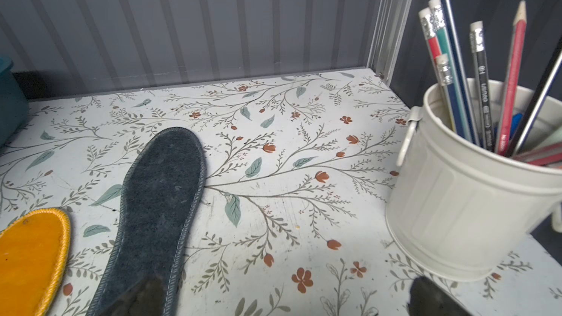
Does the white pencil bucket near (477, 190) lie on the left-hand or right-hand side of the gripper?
Easy: right.
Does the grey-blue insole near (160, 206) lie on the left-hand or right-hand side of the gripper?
Easy: left.
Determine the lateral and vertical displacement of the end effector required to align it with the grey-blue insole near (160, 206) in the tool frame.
You'd move 0.122 metres left and 0.068 metres down.
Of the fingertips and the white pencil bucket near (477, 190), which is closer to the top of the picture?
The white pencil bucket near (477, 190) is nearer the top of the picture than the fingertips.
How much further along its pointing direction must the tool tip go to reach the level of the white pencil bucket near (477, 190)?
Approx. 0.063 metres.
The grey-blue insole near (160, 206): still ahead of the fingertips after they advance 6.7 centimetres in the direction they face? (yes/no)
Yes
